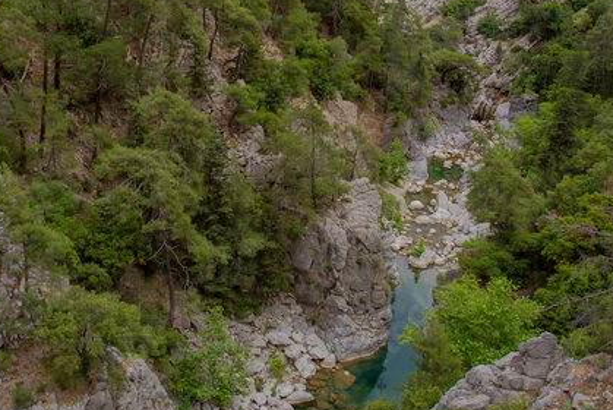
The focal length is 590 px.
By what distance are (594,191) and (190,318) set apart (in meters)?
17.1

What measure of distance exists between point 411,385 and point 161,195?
365 inches

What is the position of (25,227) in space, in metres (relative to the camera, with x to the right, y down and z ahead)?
(-7.56, 0.55, 15.31)

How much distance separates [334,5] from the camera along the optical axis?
124ft

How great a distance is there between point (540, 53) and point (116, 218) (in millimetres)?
40799

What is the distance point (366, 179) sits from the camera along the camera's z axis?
29.4m

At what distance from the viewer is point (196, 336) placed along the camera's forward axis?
2257 cm

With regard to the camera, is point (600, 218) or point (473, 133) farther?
point (473, 133)

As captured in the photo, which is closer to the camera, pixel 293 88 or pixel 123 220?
pixel 123 220

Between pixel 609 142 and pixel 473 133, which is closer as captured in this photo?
pixel 609 142

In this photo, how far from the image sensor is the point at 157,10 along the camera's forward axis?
21715 millimetres

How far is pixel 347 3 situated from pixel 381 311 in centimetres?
2143

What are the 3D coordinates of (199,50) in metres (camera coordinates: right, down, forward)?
(-4.82, -6.97, 25.22)

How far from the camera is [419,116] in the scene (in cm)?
4358

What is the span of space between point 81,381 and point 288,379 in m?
9.32

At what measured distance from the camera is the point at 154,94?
2041cm

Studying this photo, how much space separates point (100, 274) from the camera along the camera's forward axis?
712 inches

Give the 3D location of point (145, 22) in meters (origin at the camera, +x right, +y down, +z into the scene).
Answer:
(-6.56, -7.44, 22.56)

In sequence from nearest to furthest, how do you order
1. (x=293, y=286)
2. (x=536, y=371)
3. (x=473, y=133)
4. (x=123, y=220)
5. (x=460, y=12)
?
(x=536, y=371) < (x=123, y=220) < (x=293, y=286) < (x=473, y=133) < (x=460, y=12)

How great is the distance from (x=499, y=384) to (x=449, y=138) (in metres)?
34.4

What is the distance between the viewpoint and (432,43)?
4658cm

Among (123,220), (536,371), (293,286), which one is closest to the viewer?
(536,371)

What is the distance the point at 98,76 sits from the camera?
21.8 m
